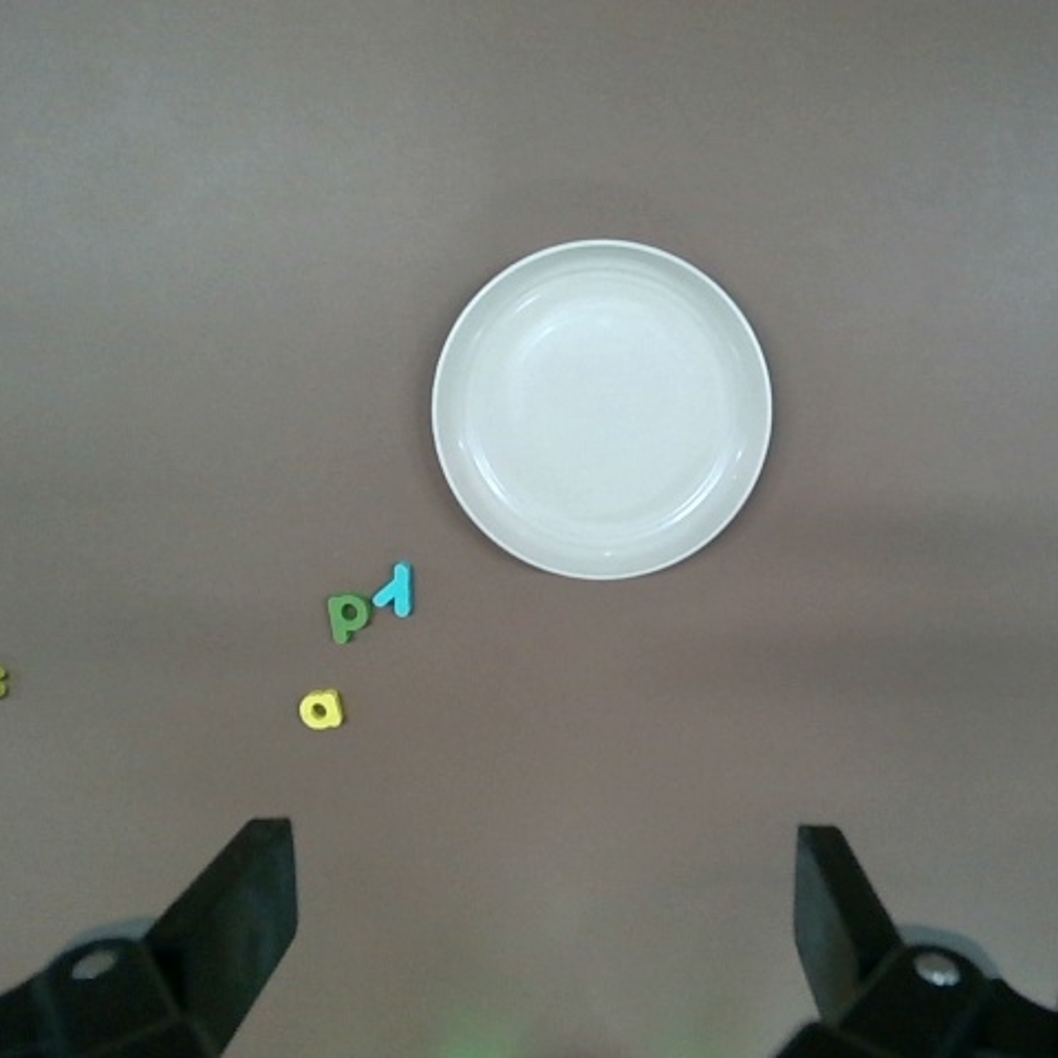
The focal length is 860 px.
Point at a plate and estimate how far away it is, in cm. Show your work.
Position in the image: (600, 386)
Opposite edges: (433, 409), (770, 409)
Size in the image = 770 - 433 = 337 px
True size ≈ 19.7 cm
Distance = focal length × true size / size in the image = 860 × 19.7 / 337 = 50.3 cm
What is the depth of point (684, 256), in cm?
50.0
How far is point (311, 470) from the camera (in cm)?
52.8
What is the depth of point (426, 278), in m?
0.500
